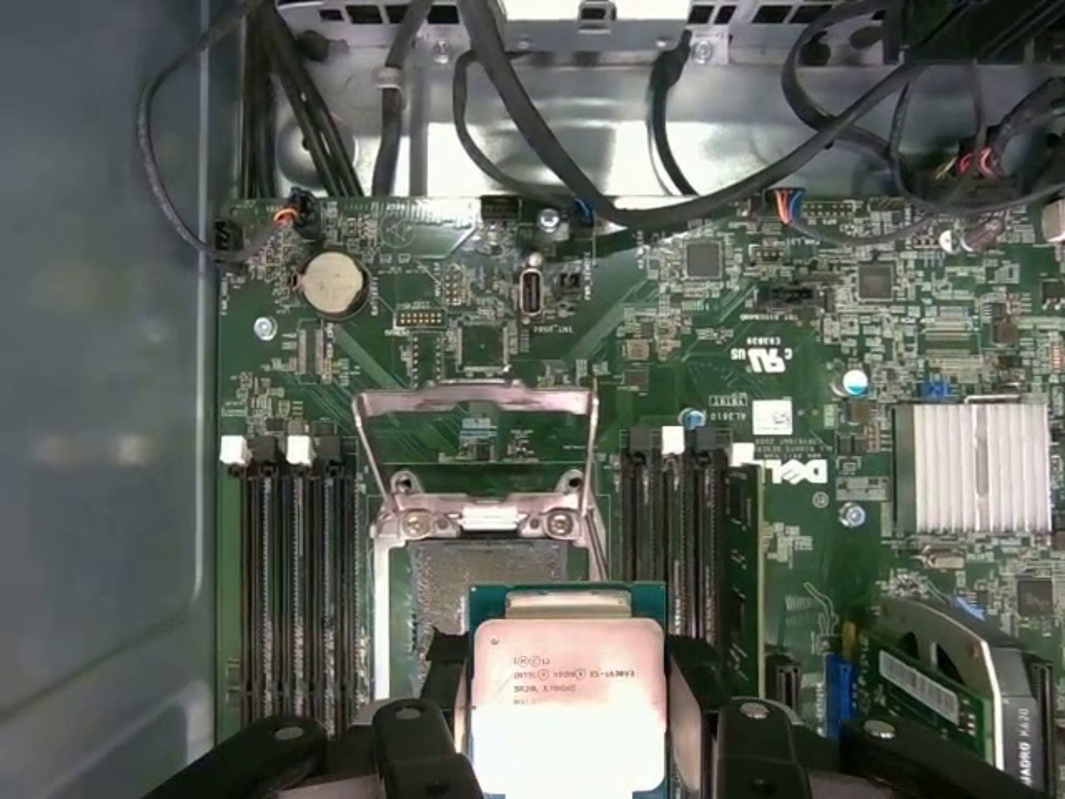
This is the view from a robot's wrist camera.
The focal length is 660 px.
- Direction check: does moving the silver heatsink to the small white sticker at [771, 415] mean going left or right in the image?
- Left
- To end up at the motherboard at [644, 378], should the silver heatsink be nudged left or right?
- Left
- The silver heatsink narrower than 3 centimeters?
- No
